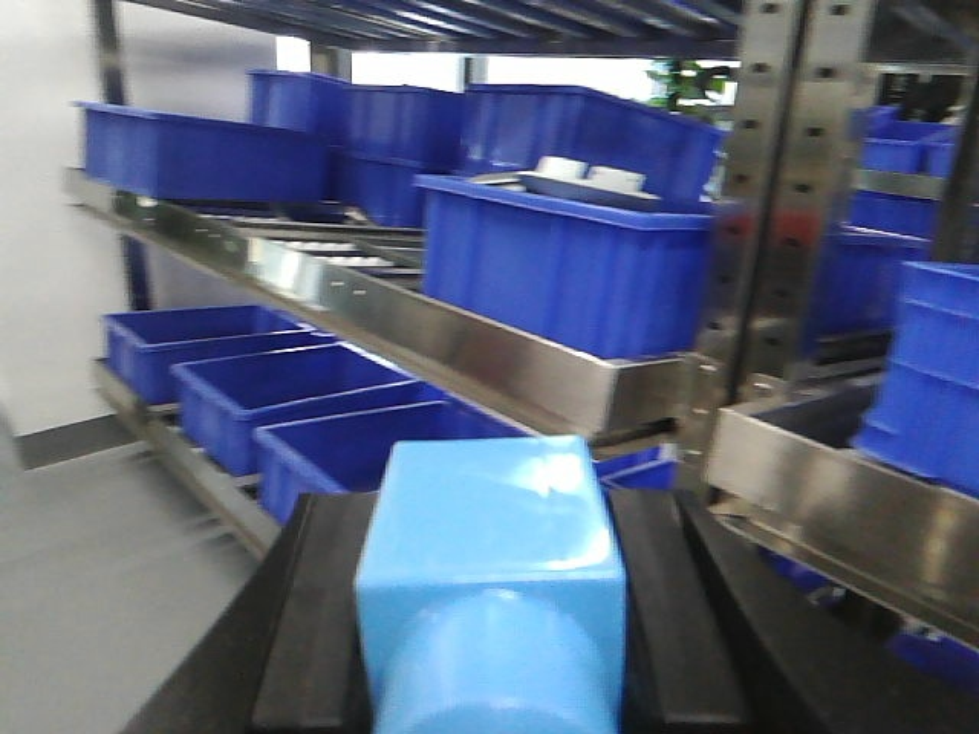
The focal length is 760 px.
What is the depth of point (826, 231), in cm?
75.2
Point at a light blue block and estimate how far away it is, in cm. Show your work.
Location: (493, 537)
Opposite edges: (357, 584), (626, 584)
Apparent size = 626 − 357 = 269 px
Actual size ≈ 3.1 cm
Depth = focal length × actual size ÷ apparent size = 760 × 3.1 ÷ 269 = 8.8 cm
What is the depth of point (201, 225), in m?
1.373
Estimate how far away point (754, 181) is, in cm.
77.3
